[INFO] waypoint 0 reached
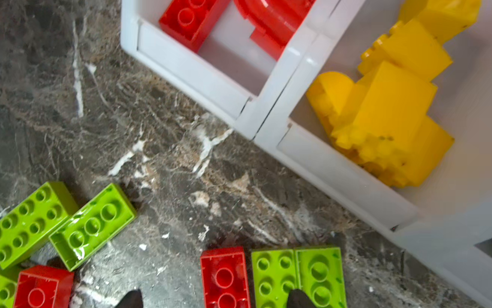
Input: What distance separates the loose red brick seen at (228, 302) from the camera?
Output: Seen from the camera, the loose red brick seen at (228, 302) lies at a depth of 17.7cm.
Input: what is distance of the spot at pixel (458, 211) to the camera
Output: The spot at pixel (458, 211) is at a depth of 15.1cm.
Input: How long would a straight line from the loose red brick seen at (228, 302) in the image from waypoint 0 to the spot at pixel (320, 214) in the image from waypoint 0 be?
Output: The Euclidean distance from the loose red brick seen at (228, 302) in the image from waypoint 0 to the spot at pixel (320, 214) in the image from waypoint 0 measures 9.4cm.
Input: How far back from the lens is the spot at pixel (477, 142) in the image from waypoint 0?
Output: Along the camera's viewing axis, the spot at pixel (477, 142) in the image from waypoint 0 is 16.9cm out.
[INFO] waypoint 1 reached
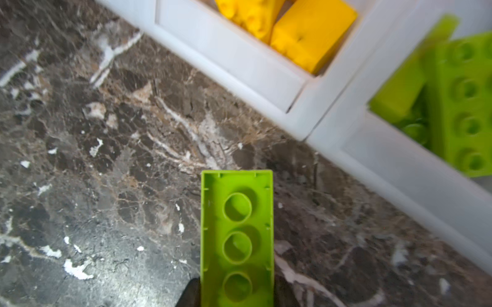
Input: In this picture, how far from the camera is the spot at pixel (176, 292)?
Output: Seen from the camera, the spot at pixel (176, 292) lies at a depth of 12.2cm.
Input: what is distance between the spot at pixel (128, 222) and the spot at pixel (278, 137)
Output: As the crow flies, the spot at pixel (128, 222) to the spot at pixel (278, 137) is 11.4cm.
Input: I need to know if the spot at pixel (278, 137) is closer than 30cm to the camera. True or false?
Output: true
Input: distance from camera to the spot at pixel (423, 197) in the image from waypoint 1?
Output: The distance from the camera to the spot at pixel (423, 197) in the image from waypoint 1 is 10.5cm.
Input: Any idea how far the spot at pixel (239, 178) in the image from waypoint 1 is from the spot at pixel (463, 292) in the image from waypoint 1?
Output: Measured in 3D, the distance from the spot at pixel (239, 178) in the image from waypoint 1 to the spot at pixel (463, 292) in the image from waypoint 1 is 15.9cm.
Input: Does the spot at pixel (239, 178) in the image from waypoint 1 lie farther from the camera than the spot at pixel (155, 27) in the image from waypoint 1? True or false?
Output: false
